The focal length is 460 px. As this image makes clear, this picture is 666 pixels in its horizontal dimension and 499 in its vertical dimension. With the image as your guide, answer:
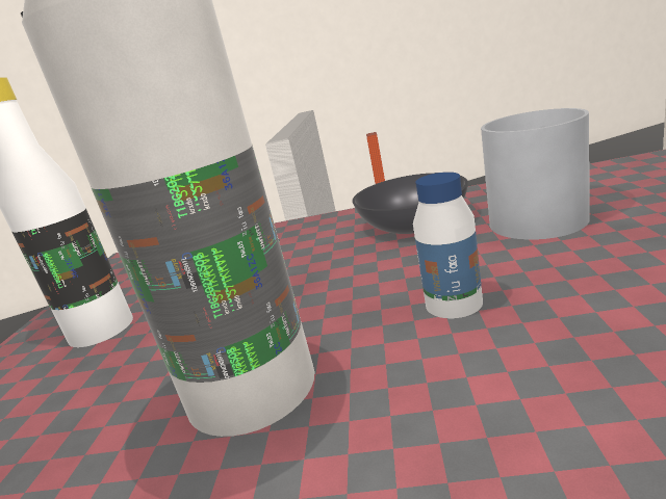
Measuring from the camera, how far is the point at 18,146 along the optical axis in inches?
14.56

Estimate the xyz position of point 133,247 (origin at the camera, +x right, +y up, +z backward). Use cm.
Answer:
(-10.0, 0.1, -23.2)

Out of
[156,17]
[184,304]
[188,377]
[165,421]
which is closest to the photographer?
[156,17]

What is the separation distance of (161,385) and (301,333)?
12.3 centimetres

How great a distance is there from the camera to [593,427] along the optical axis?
22.4 centimetres

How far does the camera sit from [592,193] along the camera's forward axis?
1.637ft

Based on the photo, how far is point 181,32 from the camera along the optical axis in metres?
0.20

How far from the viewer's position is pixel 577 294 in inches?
13.00

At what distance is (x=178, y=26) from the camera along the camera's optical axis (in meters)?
0.20

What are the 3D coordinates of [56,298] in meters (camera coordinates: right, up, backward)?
(-0.241, -0.043, -0.402)

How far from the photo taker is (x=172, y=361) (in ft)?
0.86

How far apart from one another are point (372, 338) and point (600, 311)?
0.15 m

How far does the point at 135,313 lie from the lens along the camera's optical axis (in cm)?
46.4

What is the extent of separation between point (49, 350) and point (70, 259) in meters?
0.10

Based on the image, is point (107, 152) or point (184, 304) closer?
point (107, 152)

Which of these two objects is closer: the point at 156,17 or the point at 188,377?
the point at 156,17

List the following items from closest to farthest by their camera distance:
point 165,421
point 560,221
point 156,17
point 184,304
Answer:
point 156,17, point 184,304, point 165,421, point 560,221

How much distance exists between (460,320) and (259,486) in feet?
0.58

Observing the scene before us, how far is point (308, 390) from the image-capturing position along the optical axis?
0.964ft

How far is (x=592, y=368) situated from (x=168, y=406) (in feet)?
0.87

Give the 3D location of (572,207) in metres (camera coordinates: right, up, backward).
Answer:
(0.215, 0.038, -0.413)

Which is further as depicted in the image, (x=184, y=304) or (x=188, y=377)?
(x=188, y=377)

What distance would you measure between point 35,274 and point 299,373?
26.7 cm
